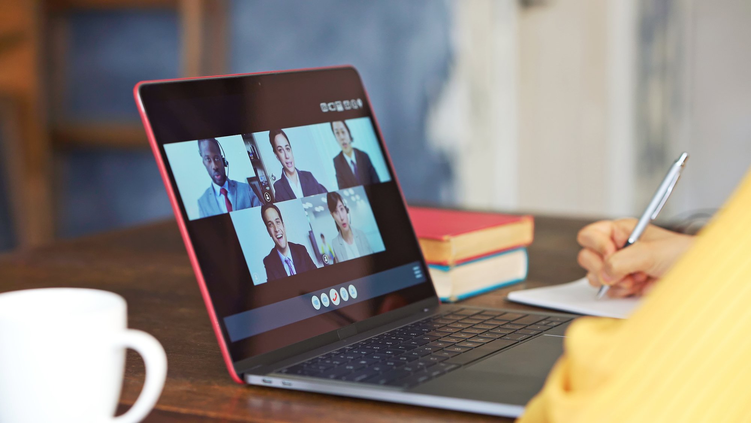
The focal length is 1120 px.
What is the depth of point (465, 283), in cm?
97.9
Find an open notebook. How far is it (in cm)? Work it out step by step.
Location: (575, 300)
Opposite edges: (509, 293), (635, 306)
Span in the image = sqrt((635 - 509)**2 + (306 - 293)**2) = 127 px
True span ~ 10.7 cm
Depth = focal length * true span / span in the image = 1120 * 10.7 / 127 = 94.4 cm
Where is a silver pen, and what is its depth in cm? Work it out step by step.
Location: (654, 207)
Opposite edges: (597, 297), (687, 153)
Span in the image = sqrt((687 - 597)**2 + (297 - 153)**2) = 170 px
True span ~ 14.6 cm
Depth = focal length * true span / span in the image = 1120 * 14.6 / 170 = 96.2 cm
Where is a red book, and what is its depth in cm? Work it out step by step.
Location: (468, 233)
Opposite edges: (416, 233), (532, 233)
Span in the image = 532 - 416 = 116 px
True span ~ 10.4 cm
Depth = focal length * true span / span in the image = 1120 * 10.4 / 116 = 100.4 cm
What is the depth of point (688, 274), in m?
0.60
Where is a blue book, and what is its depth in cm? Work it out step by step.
Location: (479, 275)
Opposite edges: (435, 286), (528, 262)
Span in the image = sqrt((528 - 435)**2 + (286 - 262)**2) = 96 px
True span ~ 8.6 cm
Depth = focal length * true span / span in the image = 1120 * 8.6 / 96 = 100.3 cm
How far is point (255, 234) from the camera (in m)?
0.81
